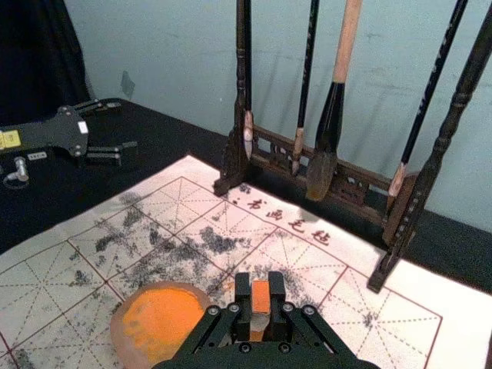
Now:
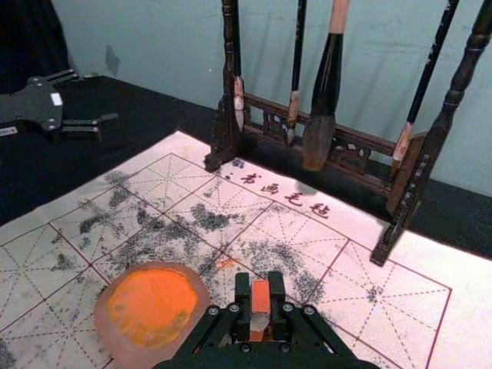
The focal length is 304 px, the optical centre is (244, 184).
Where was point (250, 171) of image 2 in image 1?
[256, 197]
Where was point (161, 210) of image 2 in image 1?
[172, 231]
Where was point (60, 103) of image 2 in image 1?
[86, 131]
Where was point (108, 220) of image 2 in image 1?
[122, 239]
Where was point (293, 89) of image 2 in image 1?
[299, 126]
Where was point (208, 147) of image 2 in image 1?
[217, 172]
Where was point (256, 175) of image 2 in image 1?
[261, 201]
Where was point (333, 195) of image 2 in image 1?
[333, 223]
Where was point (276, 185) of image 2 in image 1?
[280, 211]
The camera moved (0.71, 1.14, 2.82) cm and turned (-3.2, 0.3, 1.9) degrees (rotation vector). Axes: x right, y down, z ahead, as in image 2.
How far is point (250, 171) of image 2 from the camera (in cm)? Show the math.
Match in image 1: (256, 197)
Lens distortion: small
Corrected for the turn = (256, 197) rotated by (3.2, -0.3, -1.9) degrees = (255, 180)
Shift in y = 180 - 171 = 9 px, too small to triangulate
Depth ≈ 43.6 cm
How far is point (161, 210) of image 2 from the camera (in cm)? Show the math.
Match in image 1: (172, 231)
Lens distortion: small
Corrected for the turn = (172, 231) rotated by (3.2, -0.3, -1.9) degrees = (172, 216)
Shift in x = 172 - 161 = 11 px
Pixels from centre = 172 - 244 = -72 px
Depth = (focal length * move right - pixels from centre * move ahead) / shift = (304 * 0.71 - (-72) * 2.82) / 11 = (215.84 - (-203.04)) / 11 = 418.88 / 11 = 38.1 cm
